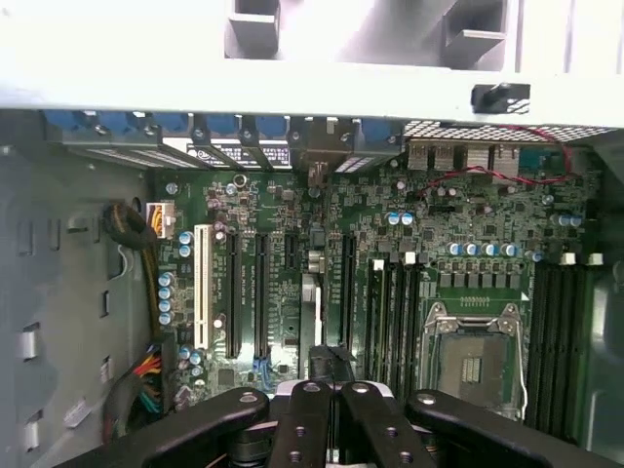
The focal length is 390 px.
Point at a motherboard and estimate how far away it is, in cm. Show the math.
Pixel: (397, 265)
Opposite edges: (159, 272), (534, 284)
Span in pixels = √((534 − 159)² + (284 − 272)²) = 375 px
Actual span ≈ 27.5 cm
Distance from the camera = focal length × actual span / span in pixels = 390 × 27.5 / 375 = 28.6 cm
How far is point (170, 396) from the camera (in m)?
0.27
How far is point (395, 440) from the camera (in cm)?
8.0
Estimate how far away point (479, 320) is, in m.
0.28
